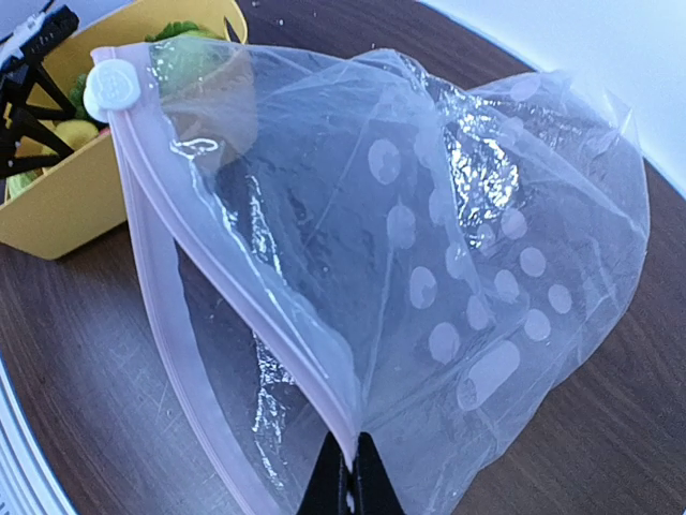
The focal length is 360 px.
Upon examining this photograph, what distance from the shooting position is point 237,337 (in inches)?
10.07

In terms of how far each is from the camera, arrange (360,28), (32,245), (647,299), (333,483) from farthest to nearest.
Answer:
(360,28) → (647,299) → (32,245) → (333,483)

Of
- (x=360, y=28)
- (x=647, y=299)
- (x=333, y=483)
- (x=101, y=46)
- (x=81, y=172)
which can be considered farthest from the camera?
(x=360, y=28)

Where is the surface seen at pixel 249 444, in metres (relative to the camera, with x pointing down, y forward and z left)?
(0.137, 0.232, 0.072)

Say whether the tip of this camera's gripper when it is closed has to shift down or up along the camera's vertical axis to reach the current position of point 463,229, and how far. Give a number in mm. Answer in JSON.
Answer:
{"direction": "up", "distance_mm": 76}

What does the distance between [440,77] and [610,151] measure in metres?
0.21

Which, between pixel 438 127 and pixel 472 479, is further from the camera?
pixel 438 127

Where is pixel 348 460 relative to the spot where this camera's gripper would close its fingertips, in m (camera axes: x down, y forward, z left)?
(-0.006, -0.015, 0.002)

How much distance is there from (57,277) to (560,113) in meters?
0.57

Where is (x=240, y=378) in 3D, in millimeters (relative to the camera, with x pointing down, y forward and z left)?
(90, 248, 79)

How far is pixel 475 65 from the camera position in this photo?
0.38 m

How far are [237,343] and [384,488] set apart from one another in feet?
0.69

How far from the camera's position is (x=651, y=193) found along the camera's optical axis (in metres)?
0.31

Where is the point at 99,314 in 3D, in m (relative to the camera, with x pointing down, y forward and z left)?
(0.055, 0.277, 0.229)

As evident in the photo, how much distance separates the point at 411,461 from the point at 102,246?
0.33m

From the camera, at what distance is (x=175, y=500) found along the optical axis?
221 millimetres

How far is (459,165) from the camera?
0.31 metres

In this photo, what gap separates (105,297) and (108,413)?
10.6 centimetres

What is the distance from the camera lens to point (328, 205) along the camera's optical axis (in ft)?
0.94

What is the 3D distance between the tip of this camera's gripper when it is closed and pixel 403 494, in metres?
0.17

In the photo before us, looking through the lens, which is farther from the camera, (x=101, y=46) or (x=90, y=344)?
(x=101, y=46)

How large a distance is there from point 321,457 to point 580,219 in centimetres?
32.4

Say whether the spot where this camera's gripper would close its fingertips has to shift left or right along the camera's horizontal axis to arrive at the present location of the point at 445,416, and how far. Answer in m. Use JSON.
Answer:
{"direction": "right", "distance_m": 0.067}

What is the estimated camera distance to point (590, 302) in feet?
0.89

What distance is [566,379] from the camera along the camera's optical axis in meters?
0.25

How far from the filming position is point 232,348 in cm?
25.4

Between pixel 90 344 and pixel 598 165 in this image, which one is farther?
pixel 598 165
